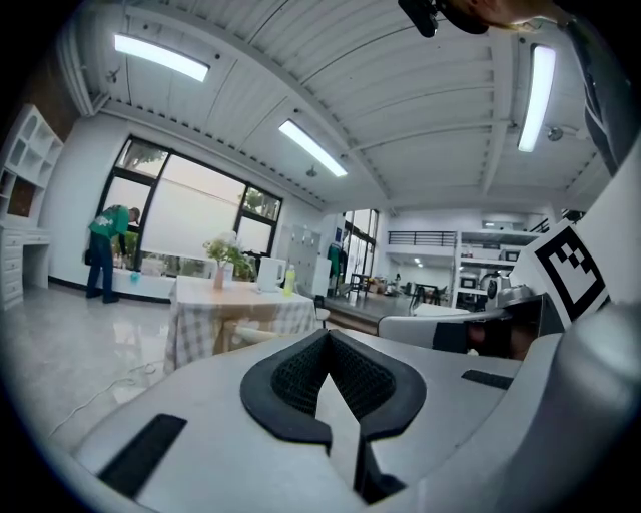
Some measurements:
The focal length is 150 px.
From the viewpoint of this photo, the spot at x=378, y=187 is 2668 millimetres away.
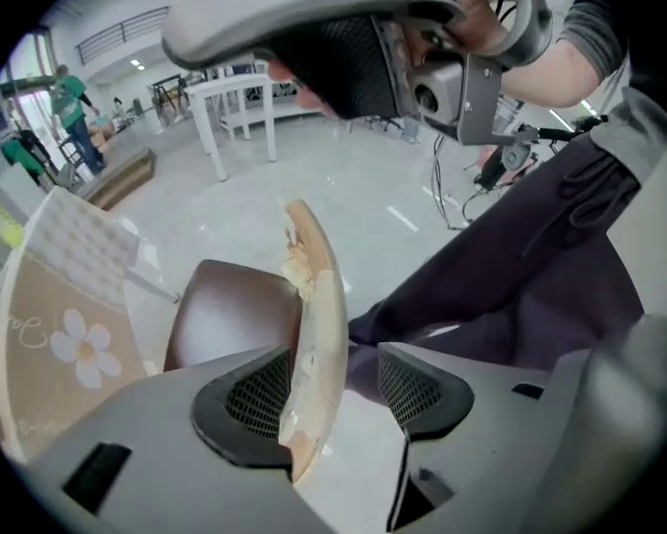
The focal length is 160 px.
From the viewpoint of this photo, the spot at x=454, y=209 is 1442 millimetres away.
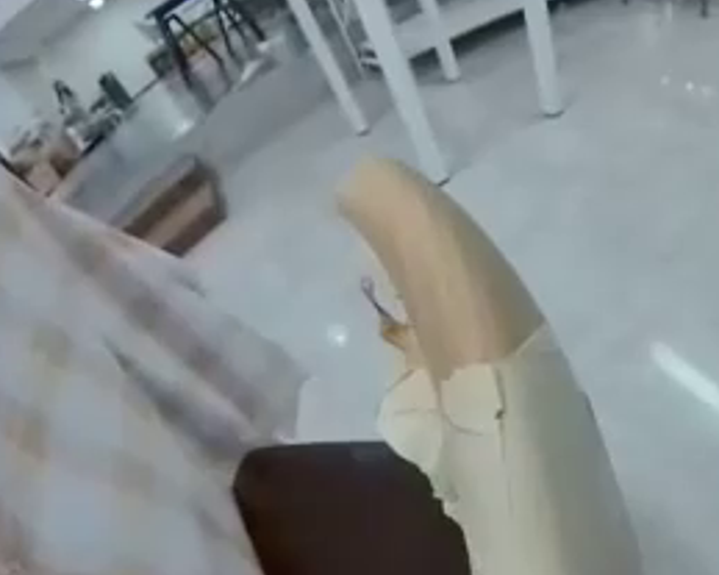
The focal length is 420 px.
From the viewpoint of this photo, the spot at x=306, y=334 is 1263 millimetres away.
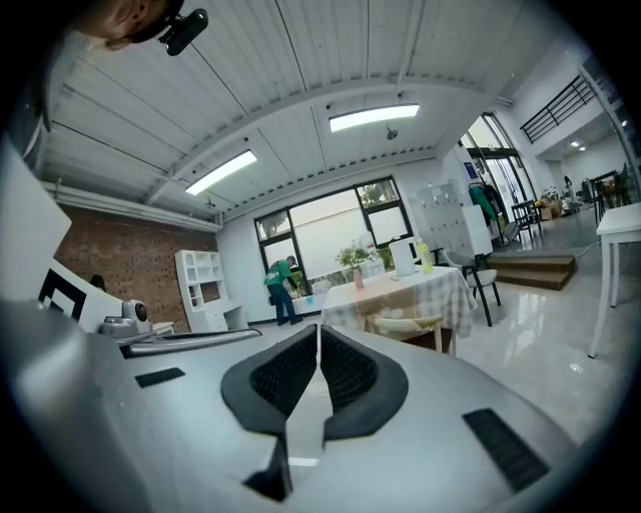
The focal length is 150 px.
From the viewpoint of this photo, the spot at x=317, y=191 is 3387 millimetres away.
